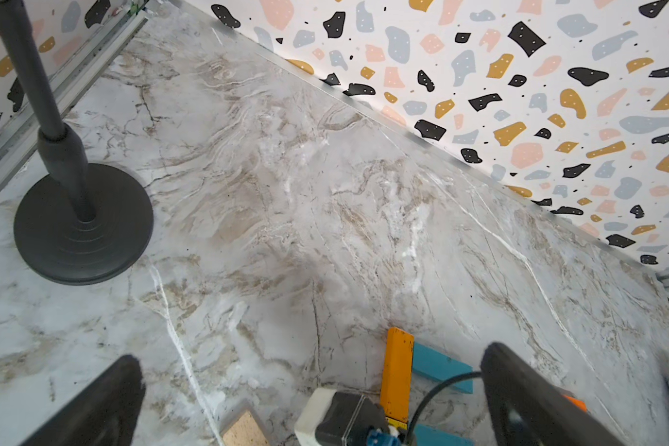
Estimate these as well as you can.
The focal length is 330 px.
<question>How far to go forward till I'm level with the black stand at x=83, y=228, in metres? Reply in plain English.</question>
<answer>Along the tool axis, the black stand at x=83, y=228 sits beyond the tool tip by 0.193 m.</answer>
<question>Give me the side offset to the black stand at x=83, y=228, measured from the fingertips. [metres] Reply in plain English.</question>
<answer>The sideways correction needed to align the end effector with the black stand at x=83, y=228 is 0.201 m to the left.</answer>
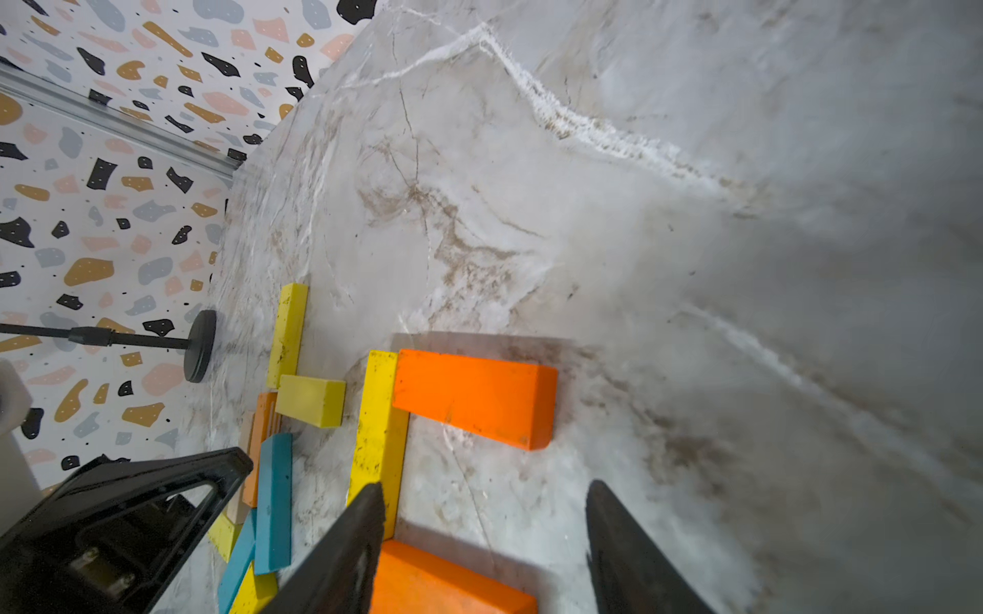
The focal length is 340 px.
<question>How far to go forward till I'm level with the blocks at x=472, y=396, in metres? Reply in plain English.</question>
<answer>Along the tool axis, the blocks at x=472, y=396 sits beyond the tool tip by 0.051 m.</answer>
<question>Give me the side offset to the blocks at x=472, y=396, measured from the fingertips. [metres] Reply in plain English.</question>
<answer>The sideways correction needed to align the end effector with the blocks at x=472, y=396 is 0.006 m to the left.</answer>
